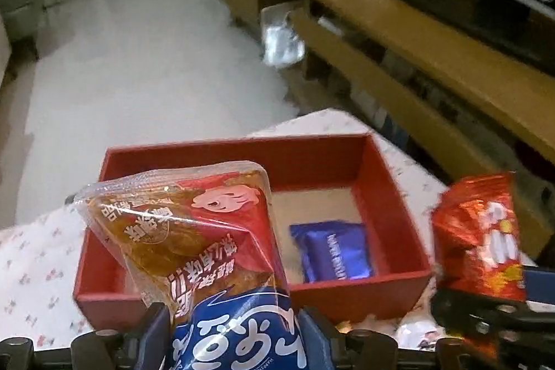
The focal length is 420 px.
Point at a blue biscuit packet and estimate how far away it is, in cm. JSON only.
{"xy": [330, 251], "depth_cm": 39.0}
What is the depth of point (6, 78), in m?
1.41
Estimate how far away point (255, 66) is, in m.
1.33
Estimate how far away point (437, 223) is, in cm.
16.8
